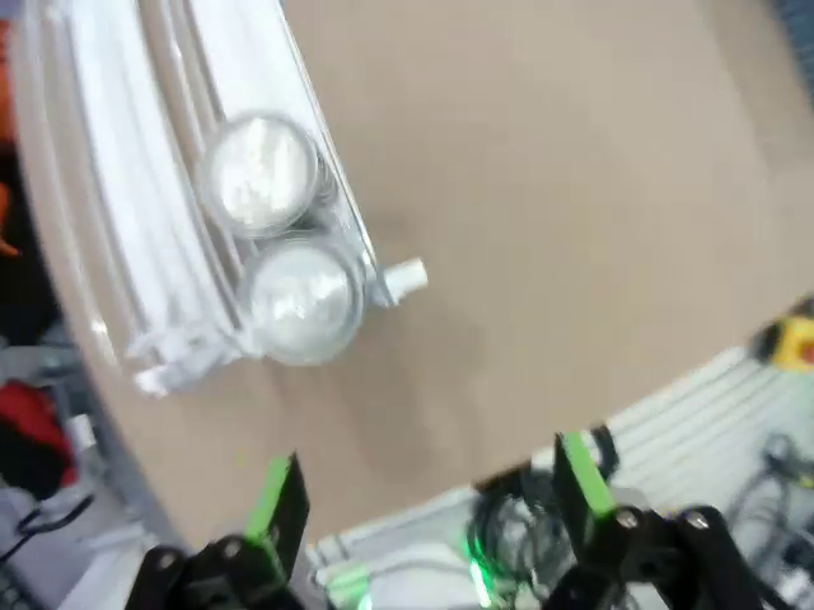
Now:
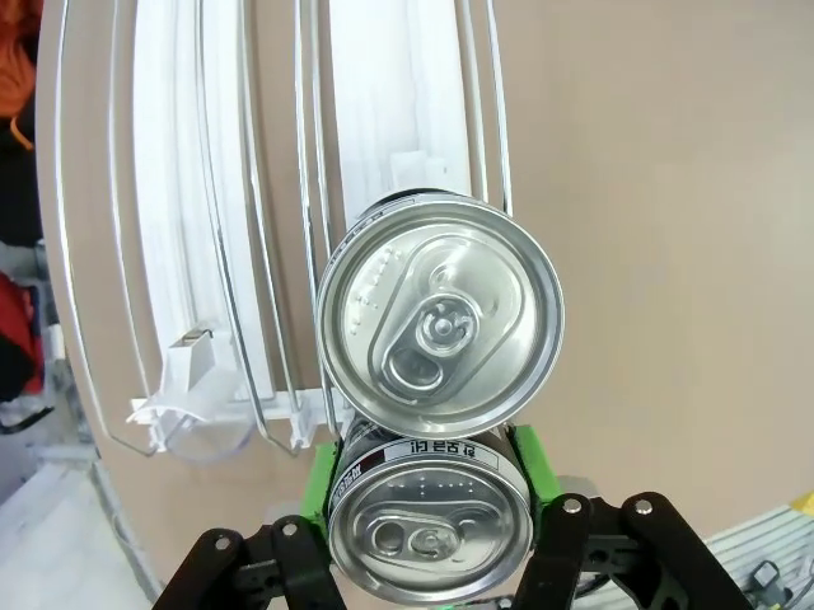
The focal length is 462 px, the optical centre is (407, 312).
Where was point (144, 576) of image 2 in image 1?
out of view
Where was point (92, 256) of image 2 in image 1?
[92, 273]
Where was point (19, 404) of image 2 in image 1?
[59, 501]
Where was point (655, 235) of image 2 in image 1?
[480, 137]
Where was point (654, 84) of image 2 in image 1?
[446, 34]
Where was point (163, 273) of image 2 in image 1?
[143, 267]
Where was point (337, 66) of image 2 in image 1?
[224, 98]
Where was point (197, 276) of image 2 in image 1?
[166, 261]
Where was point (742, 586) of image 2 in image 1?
[760, 467]
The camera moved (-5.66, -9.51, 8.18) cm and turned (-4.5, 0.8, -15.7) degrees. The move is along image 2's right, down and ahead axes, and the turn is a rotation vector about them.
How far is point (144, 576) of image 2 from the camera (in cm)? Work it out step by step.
In image 1: out of view, so can't triangulate
Depth by eye ≈ 132.8 cm
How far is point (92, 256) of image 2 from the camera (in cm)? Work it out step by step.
In image 1: (92, 273)
Lens distortion: too large to triangulate
Depth by eye ≈ 23.5 cm
